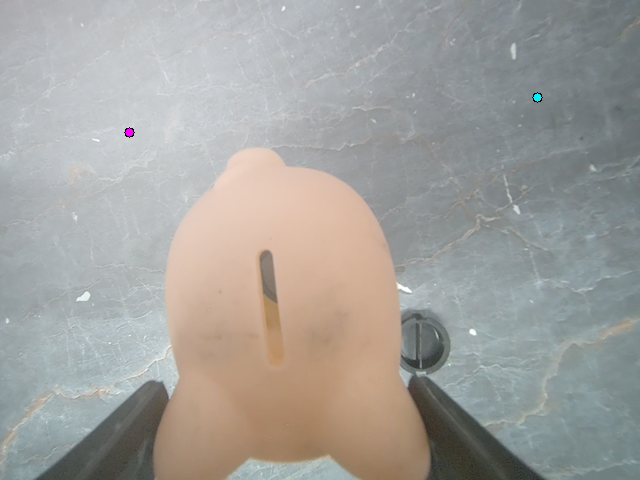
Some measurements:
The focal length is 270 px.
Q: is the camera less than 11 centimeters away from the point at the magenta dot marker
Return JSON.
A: {"result": false}
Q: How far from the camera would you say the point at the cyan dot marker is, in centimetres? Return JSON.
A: {"result_cm": 18.2}
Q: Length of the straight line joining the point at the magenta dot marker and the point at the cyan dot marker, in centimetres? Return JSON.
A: {"result_cm": 26.2}
